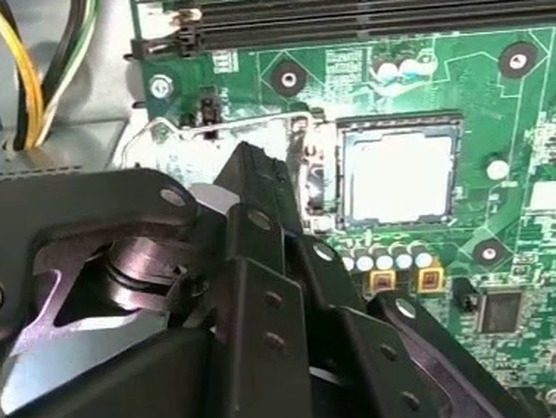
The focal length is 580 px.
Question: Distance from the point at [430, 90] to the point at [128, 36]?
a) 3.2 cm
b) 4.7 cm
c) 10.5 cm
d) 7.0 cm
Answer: c) 10.5 cm

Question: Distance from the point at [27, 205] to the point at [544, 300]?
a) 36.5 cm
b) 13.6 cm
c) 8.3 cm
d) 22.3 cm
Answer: d) 22.3 cm

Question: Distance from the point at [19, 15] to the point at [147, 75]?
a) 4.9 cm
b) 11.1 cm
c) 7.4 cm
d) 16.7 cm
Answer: a) 4.9 cm

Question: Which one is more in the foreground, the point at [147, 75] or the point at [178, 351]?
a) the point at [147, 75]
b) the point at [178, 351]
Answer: b) the point at [178, 351]

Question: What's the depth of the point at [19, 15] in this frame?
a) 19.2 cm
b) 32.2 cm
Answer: a) 19.2 cm

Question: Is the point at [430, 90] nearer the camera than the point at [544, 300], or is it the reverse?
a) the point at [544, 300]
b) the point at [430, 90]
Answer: b) the point at [430, 90]

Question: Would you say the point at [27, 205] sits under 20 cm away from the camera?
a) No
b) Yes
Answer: b) Yes

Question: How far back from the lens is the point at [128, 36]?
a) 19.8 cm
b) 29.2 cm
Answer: a) 19.8 cm

